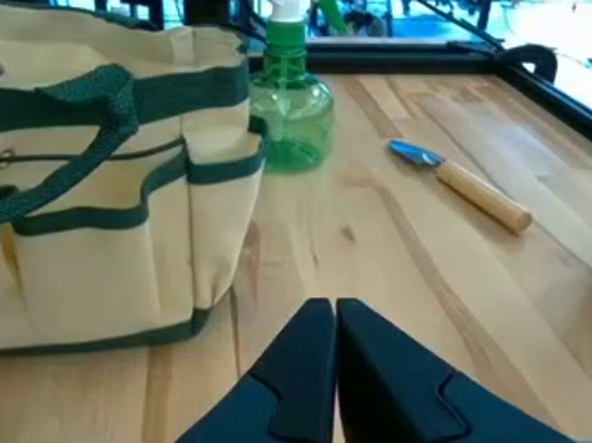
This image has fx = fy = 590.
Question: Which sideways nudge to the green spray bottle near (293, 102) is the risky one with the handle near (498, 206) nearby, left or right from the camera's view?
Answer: Right.

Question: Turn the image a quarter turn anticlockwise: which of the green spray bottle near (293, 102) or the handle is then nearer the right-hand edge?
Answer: The handle.

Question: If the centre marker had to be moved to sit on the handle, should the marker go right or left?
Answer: Right.

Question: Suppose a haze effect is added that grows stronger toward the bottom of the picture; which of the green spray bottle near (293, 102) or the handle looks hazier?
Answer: The handle.

